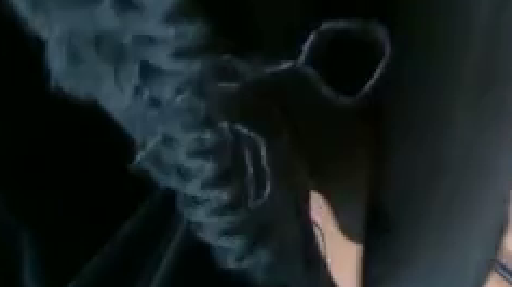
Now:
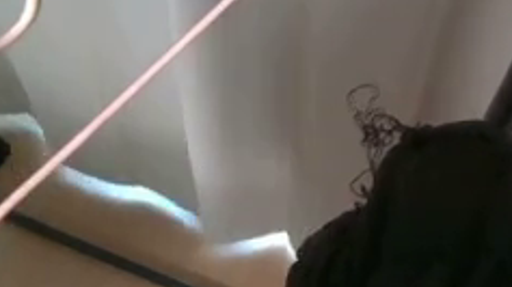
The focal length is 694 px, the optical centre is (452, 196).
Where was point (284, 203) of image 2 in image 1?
out of view
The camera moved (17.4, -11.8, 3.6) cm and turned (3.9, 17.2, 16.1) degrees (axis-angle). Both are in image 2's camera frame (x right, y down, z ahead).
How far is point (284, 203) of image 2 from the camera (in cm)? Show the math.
Same point in image 1: out of view, so can't triangulate
Estimated depth ≈ 114.1 cm
